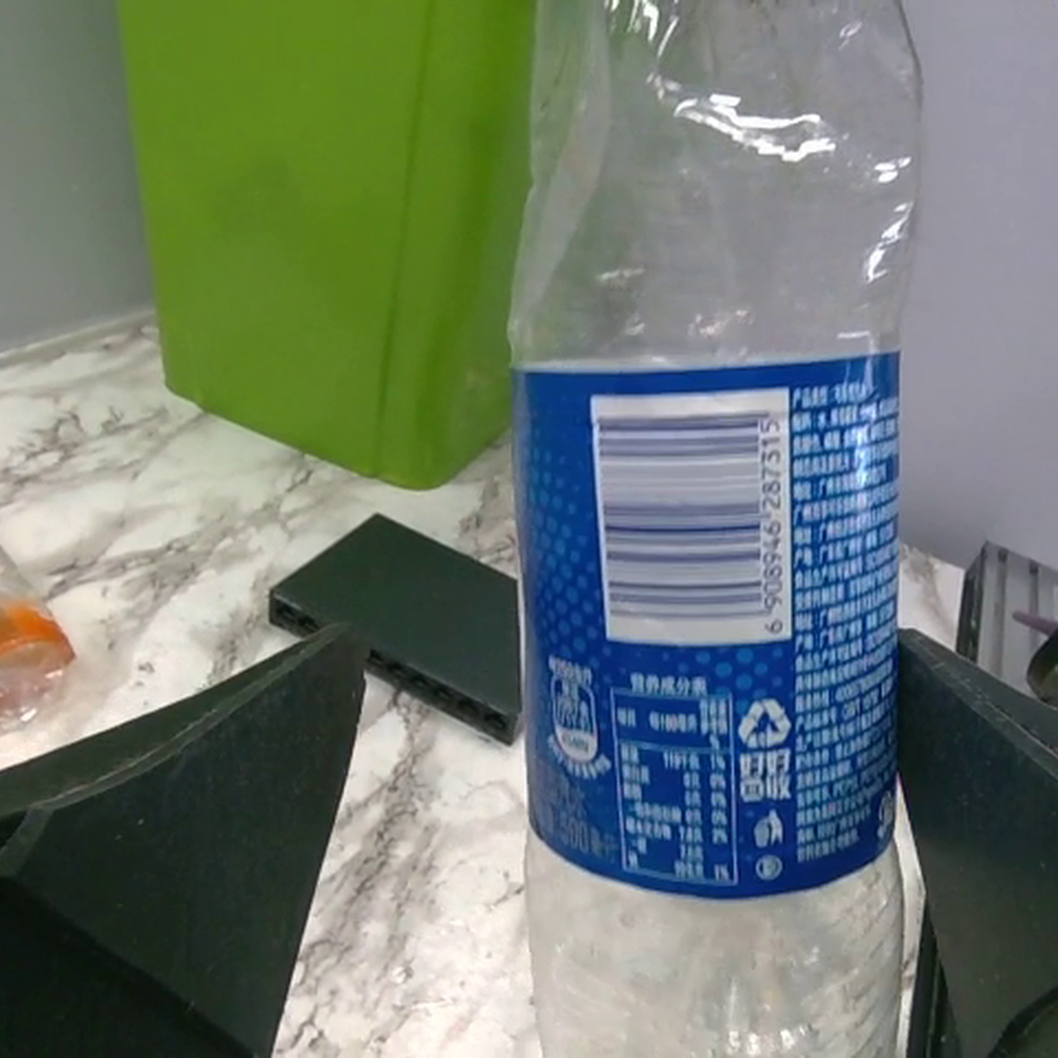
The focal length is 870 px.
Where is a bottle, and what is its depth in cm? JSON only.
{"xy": [713, 270], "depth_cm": 10.5}
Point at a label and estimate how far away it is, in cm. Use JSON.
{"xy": [708, 512], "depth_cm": 10.9}
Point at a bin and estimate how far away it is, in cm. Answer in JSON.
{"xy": [331, 148], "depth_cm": 49.7}
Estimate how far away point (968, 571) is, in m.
0.769
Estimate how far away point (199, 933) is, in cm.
9.7
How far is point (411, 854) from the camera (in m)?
0.402
